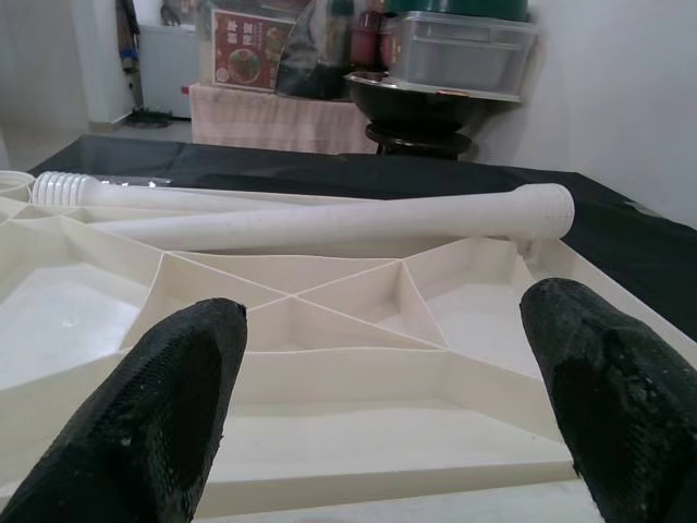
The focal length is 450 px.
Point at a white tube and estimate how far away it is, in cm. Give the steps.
Position in the image: (536, 211)
Endpoints: (98, 227), (573, 210)
Apparent span = √((573 - 98)² + (227 - 210)²) = 475 px
Real span ≈ 36.4 cm
Depth = focal length × real span / apparent span = 450 × 36.4 / 475 = 34.5 cm
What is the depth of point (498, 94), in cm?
93.7
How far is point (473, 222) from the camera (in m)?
0.352
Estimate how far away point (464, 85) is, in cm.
93.6
